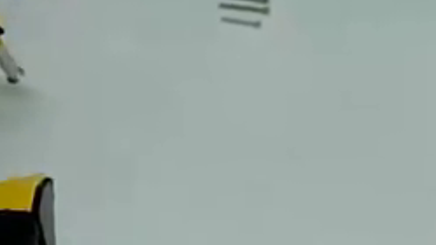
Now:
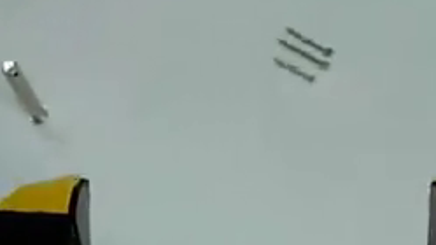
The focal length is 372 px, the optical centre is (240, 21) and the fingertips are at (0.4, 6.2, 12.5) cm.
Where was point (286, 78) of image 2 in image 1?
[233, 30]
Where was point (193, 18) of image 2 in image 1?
[135, 11]
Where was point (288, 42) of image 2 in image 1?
[226, 3]
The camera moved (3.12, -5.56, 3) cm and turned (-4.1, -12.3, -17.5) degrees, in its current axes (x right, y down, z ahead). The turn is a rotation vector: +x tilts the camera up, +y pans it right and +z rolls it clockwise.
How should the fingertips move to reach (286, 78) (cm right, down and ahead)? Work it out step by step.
Same point in image 1: (233, 30)
Lens distortion: small
Without the rotation = (233, 30) rotated by (4.1, 12.3, 17.5) degrees = (314, 13)
Disparity in y = 13 − 78 = -65 px
Pixels from centre = 13 − 21 = -8 px
Depth = (focal length × move down − pixels from centre × move ahead) / disparity = (372 × (-5.56) − (-8) × 3) / (-65) = (-2068.32 − (-24)) / (-65) = -2044.32 / (-65) = 31.5 cm
Right of the camera ≈ 3.9 cm
Down from the camera ≈ 5.0 cm
From the fingertips = (right, down, depth) − fingertips = (3.9, 5.0, 31.5) − (0.4, 6.2, 12.5) = (3.5, -1.2, 19.0) cm
Between the fingers? no
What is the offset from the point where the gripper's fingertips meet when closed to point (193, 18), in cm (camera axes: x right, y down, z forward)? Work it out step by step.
Same point in image 1: (135, 11)
Lens distortion: small
Without the rotation = (135, 11) rotated by (4.1, 12.3, 17.5) degrees = (227, -33)
Disparity in y = -33 − 18 = -51 px
Pixels from centre = -33 − 21 = -54 px
Depth = (focal length × move down − pixels from centre × move ahead) / disparity = (372 × (-5.56) − (-54) × 3) / (-51) = (-2068.32 − (-162)) / (-51) = -1906.32 / (-51) = 37.4 cm
Right of the camera = (x − centre x) × depth / focal length = (193 − 240) × 37.4 / 372 = -4.7 cm
Down from the camera = (y − centre y) × depth / focal length = (18 − 21) × 37.4 / 372 = -0.3 cm
From the fingertips = (right, down, depth) − fingertips = (-4.7, -0.3, 37.4) − (0.4, 6.2, 12.5) = (-5.1, -6.5, 24.9) cm
Between the fingers? no
